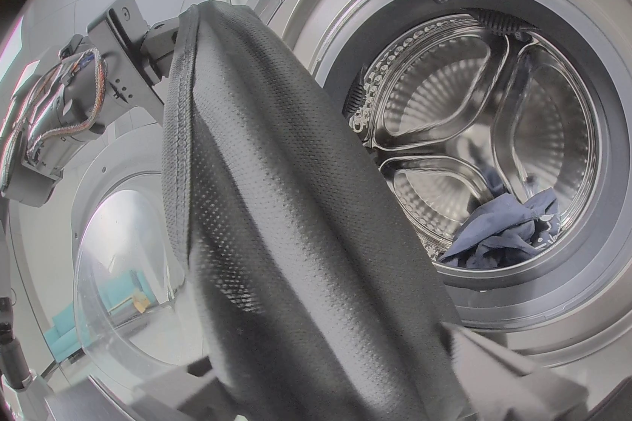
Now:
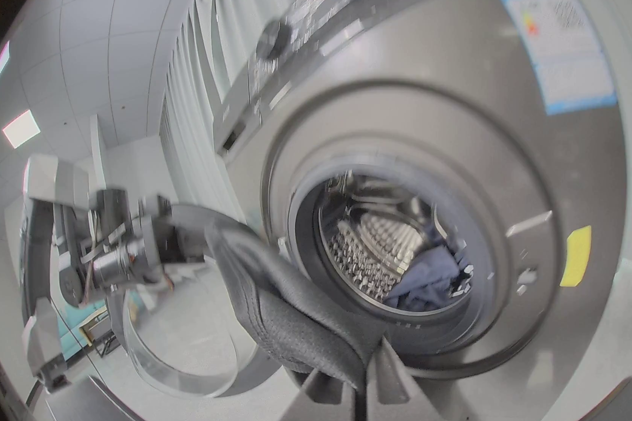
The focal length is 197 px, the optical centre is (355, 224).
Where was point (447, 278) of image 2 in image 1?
[531, 220]
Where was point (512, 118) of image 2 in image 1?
out of view
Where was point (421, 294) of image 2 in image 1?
[497, 244]
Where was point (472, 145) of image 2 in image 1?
out of view
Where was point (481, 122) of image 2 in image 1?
out of view
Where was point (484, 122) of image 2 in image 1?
out of view
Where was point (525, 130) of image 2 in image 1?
out of view
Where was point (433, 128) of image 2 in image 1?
out of view
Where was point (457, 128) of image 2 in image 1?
out of view
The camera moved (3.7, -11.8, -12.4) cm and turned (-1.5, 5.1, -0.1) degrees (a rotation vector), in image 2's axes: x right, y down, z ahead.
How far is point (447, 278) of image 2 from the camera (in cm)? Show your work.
Same point in image 1: (531, 220)
Lens distortion: too large to triangulate
Depth by eye ≈ 36.3 cm
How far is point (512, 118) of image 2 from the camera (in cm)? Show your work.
Same point in image 1: out of view, so can't triangulate
Depth by eye ≈ 10.6 cm
